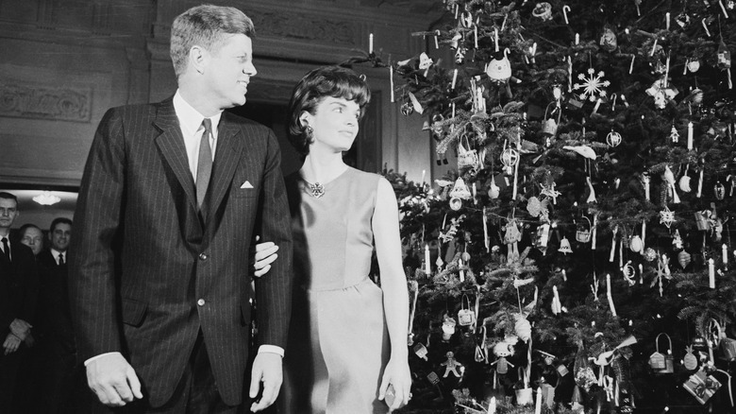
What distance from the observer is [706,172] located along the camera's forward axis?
3.13 meters

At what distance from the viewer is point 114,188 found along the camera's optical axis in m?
1.64

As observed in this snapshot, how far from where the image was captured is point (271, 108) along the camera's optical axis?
9523 mm

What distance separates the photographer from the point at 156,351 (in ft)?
5.25

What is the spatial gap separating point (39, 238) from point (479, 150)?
4570mm

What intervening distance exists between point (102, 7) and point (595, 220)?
6719mm

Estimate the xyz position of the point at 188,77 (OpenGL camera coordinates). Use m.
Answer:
(-0.48, 0.34, -1.81)

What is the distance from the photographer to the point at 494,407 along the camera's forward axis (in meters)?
2.79

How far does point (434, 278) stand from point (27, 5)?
6538 mm

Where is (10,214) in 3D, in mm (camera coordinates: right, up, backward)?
(-2753, -55, -5219)

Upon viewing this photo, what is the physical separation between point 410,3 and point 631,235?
622 centimetres

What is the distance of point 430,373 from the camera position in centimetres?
342

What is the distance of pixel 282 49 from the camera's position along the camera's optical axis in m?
8.13

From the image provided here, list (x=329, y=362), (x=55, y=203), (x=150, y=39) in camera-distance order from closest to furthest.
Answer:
(x=329, y=362), (x=150, y=39), (x=55, y=203)

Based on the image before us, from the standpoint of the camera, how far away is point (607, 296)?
315cm

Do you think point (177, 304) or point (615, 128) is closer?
point (177, 304)

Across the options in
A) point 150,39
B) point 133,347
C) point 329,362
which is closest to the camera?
point 133,347

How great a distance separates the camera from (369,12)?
867cm

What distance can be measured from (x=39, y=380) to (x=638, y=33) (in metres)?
5.29

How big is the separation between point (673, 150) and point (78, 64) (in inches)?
267

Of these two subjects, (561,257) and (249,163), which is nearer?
(249,163)

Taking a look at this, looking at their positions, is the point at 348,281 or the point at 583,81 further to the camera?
the point at 583,81

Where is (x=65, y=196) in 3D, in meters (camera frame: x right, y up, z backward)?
(-4.24, 0.15, -9.50)
